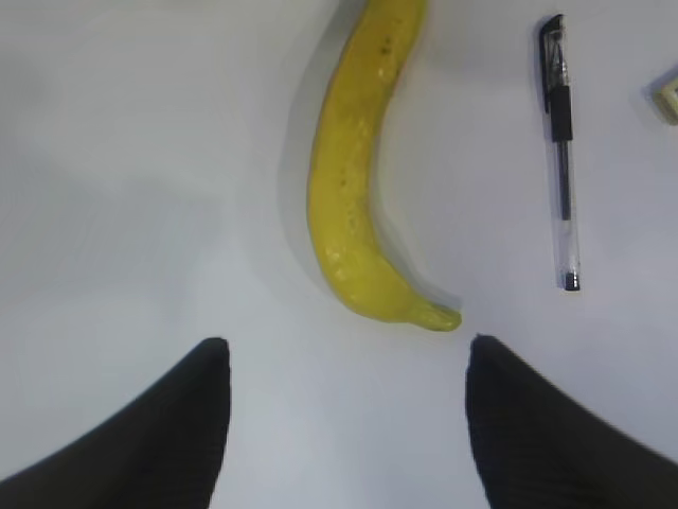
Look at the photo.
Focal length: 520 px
Looking at the image, are the gripper's fingertips to the left or to the right of the pen at [552, 36]? Answer in JSON.
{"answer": "left"}
Which horizontal direction in the frame leads the banana at [363, 280] to the pen at [552, 36]? Answer in JSON.
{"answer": "right"}
Considering only down and up in the image, which one brings the gripper closer to the pen at [552, 36]? Answer in JSON.
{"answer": "up"}
